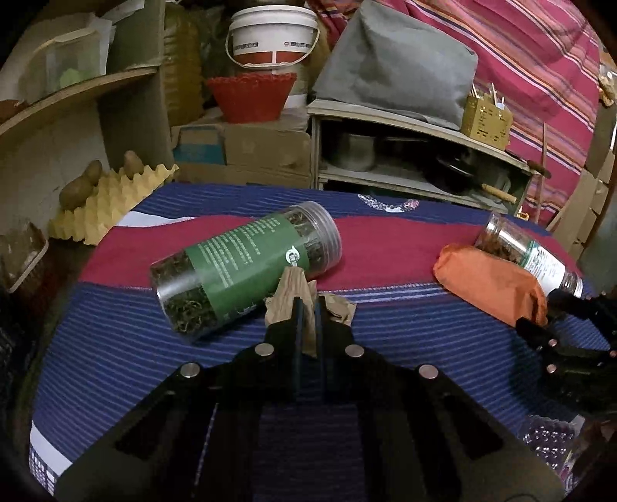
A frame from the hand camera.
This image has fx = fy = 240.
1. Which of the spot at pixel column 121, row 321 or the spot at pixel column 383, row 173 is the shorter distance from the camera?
The spot at pixel column 121, row 321.
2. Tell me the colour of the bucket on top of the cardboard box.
The bucket is mostly white, with a reddish-brown band on it.
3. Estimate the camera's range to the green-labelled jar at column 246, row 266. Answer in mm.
Approximately 138 mm.
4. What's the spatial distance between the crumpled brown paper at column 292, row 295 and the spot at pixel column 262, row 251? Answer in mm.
Approximately 36 mm.
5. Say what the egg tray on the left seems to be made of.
It seems to be made of moulded paper pulp or cardboard.
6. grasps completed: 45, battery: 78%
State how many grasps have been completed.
45 grasps
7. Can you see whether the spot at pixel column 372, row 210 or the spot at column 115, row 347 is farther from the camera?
The spot at pixel column 372, row 210.
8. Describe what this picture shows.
A dark two-fingered gripper reaches over a striped cloth holding two clear jars, a piece of crumpled paper and an orange item, with cluttered shelves and boxes behind and another robot gripper at the right.
